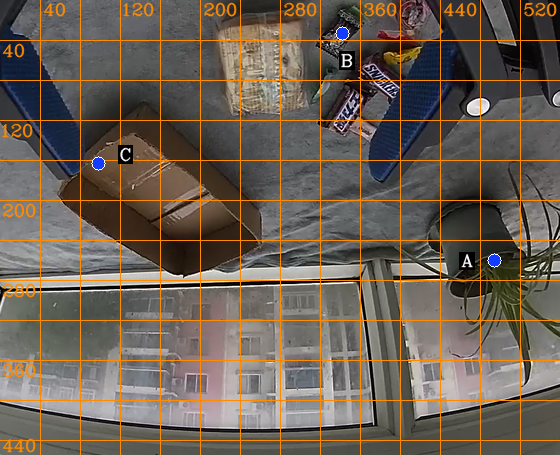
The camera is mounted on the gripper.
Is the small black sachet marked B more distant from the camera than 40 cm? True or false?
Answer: False
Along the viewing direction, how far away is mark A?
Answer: About 47.2 cm
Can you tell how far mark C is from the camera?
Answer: About 40.9 cm
